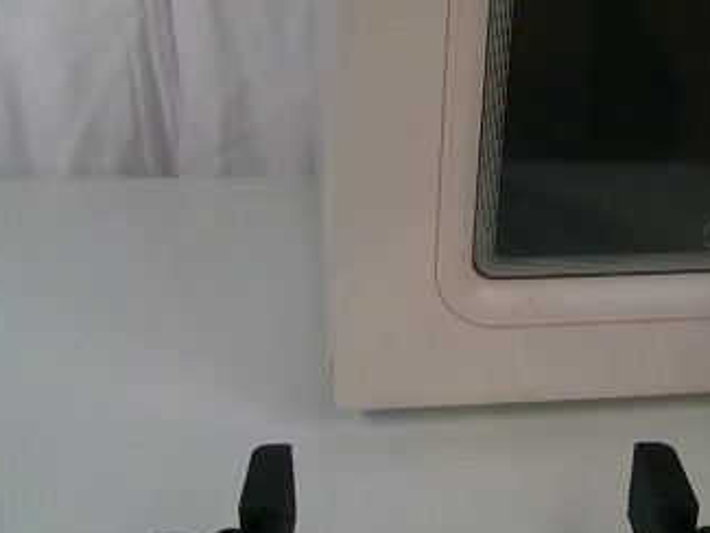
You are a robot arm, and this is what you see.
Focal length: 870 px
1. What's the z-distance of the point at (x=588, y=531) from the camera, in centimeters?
33.0
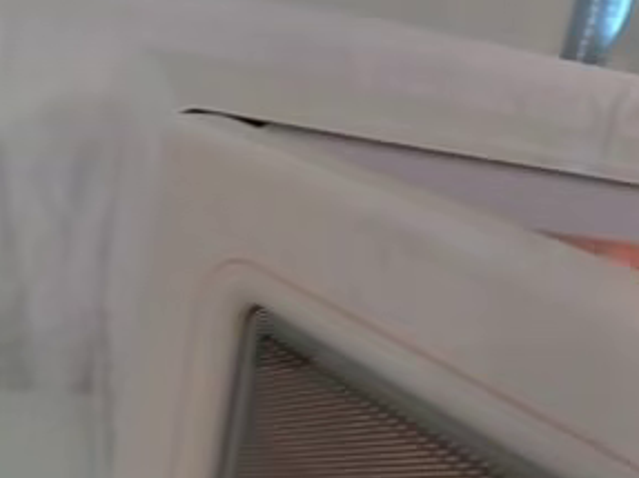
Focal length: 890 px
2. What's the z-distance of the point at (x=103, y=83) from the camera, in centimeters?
67.8
